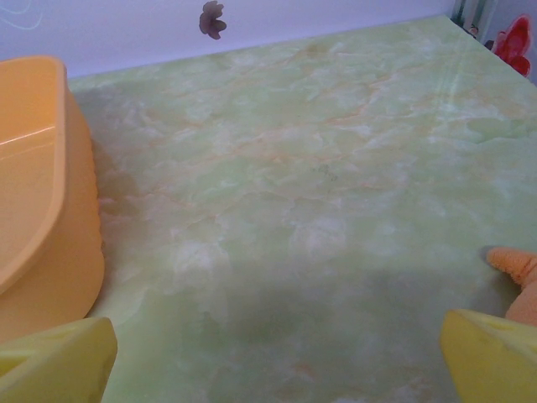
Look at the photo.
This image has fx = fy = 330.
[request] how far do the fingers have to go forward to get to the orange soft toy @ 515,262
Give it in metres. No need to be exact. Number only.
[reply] 0.06
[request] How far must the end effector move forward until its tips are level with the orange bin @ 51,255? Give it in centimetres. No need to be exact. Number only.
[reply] 4
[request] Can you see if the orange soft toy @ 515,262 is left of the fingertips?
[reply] No.
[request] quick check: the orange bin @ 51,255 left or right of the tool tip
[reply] left
